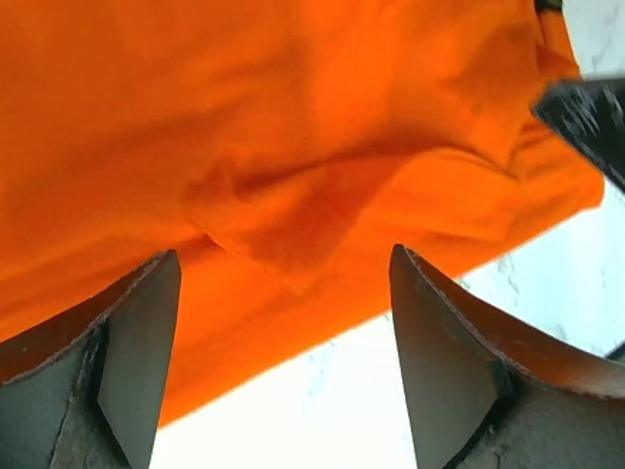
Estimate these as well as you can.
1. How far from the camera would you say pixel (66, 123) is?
about 17 cm
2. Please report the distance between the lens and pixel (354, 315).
about 26 cm
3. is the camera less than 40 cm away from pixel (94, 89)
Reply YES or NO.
YES
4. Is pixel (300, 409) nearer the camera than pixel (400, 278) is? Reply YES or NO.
NO
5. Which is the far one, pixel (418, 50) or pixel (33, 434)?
pixel (418, 50)
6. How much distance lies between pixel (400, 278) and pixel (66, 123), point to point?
about 12 cm
